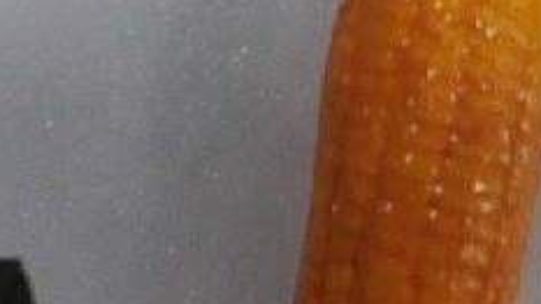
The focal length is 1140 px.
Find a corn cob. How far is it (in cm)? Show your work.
Location: (442, 98)
Edges: (305, 256), (517, 287)
Size in the image = √((517 - 305)² + (287 - 256)²) = 214 px
True size ≈ 3.7 cm
Distance from the camera = focal length × true size / size in the image = 1140 × 3.7 / 214 = 19.7 cm
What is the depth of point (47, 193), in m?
0.252
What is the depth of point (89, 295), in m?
0.247
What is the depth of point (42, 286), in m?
0.248
